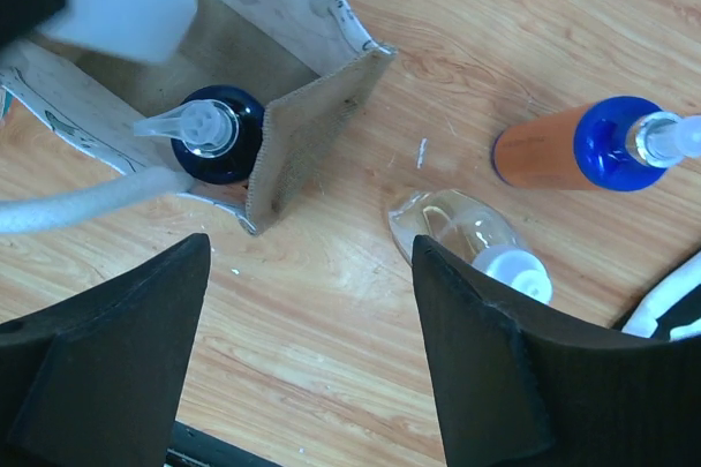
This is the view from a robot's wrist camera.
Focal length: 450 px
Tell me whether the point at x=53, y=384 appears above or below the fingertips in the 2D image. The point at x=53, y=384 appears below the fingertips in the 2D image.
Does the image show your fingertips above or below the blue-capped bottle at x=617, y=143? The fingertips appear below the blue-capped bottle at x=617, y=143 in the image.
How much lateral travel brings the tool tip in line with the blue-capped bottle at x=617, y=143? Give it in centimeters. I'd say 16.3 centimeters to the right.
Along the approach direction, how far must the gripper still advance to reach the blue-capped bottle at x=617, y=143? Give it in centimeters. That'd be 9.3 centimeters.
